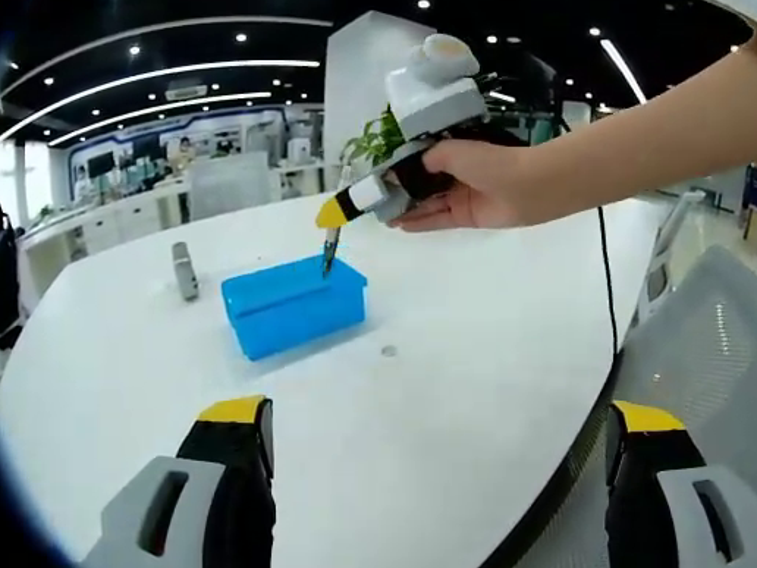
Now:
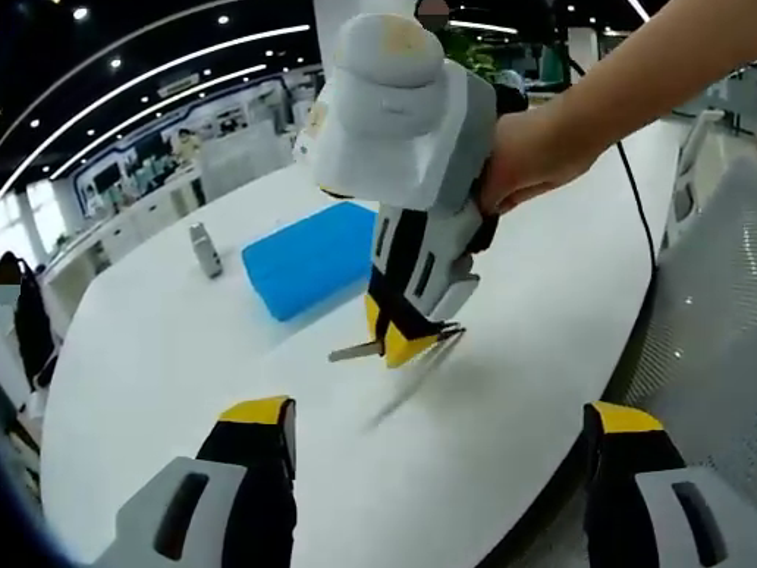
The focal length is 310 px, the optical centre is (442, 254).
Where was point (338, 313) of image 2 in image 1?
[308, 362]
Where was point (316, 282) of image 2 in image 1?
[290, 328]
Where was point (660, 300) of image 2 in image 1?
[625, 375]
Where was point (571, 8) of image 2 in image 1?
[570, 81]
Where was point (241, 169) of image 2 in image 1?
[229, 194]
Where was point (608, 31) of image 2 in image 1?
[602, 108]
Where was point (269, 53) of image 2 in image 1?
[276, 82]
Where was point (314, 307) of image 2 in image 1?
[285, 352]
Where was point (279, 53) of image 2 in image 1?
[286, 84]
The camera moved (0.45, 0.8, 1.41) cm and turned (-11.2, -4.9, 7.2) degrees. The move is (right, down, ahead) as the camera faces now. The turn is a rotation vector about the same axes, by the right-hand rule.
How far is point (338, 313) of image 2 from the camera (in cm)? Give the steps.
Match in image 1: (308, 362)
Lens distortion: too large to triangulate
Depth by eye ≈ 30.5 cm
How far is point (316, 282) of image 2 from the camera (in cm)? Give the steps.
Match in image 1: (290, 328)
Lens distortion: too large to triangulate
Depth by eye ≈ 31.2 cm
